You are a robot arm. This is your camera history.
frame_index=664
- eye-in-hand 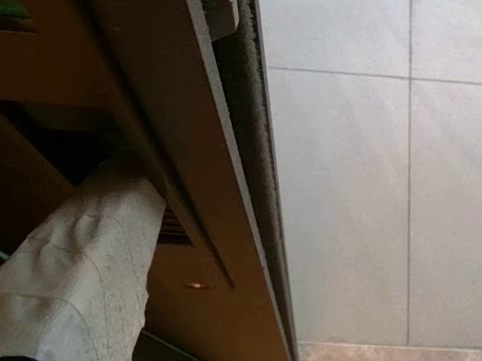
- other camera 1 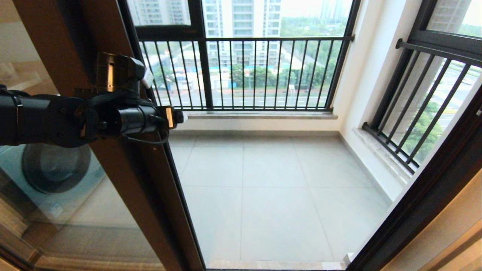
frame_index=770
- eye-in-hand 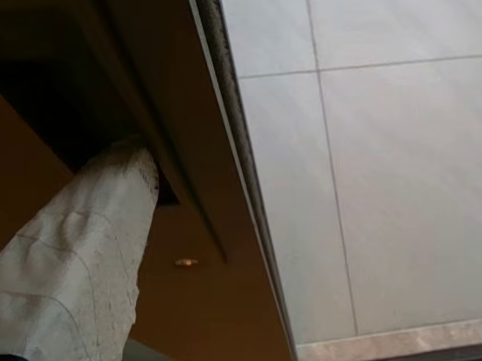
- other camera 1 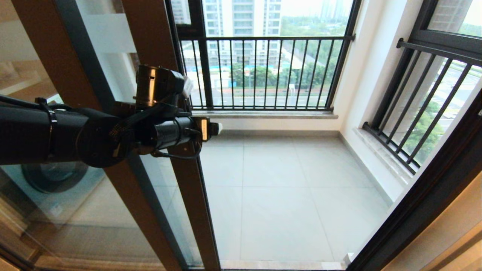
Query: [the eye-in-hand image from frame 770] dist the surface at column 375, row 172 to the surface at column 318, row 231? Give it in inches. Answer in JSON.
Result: {"answer_in": 7.1}
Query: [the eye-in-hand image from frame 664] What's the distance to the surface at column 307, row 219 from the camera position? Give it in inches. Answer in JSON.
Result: {"answer_in": 48.6}
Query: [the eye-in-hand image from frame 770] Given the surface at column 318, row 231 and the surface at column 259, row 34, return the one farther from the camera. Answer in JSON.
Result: {"answer": "surface at column 259, row 34"}
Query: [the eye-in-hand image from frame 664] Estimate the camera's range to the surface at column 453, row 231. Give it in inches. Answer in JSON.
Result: {"answer_in": 47.1}
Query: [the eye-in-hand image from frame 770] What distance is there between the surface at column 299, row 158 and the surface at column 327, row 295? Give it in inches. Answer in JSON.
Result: {"answer_in": 11.9}
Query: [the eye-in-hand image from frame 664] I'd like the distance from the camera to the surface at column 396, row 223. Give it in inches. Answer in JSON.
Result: {"answer_in": 47.8}
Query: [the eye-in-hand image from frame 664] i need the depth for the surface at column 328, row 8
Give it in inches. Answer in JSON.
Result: {"answer_in": 55.8}
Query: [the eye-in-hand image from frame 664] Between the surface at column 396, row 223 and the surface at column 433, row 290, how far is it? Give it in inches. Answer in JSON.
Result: {"answer_in": 6.2}
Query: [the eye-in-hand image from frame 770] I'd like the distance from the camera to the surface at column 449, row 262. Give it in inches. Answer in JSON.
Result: {"answer_in": 45.8}
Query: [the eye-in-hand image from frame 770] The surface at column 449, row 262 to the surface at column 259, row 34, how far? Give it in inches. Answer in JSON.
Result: {"answer_in": 26.8}
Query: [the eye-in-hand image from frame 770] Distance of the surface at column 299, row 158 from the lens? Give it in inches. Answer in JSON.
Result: {"answer_in": 50.6}
